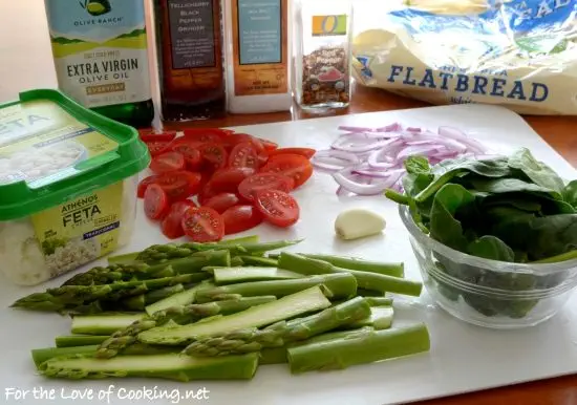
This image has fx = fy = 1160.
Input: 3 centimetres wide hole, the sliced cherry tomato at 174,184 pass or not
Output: Yes
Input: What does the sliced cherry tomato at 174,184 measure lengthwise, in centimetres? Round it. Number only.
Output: 4
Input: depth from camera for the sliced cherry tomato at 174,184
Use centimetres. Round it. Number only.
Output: 76
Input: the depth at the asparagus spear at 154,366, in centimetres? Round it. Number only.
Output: 59
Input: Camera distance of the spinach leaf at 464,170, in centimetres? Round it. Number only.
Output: 63
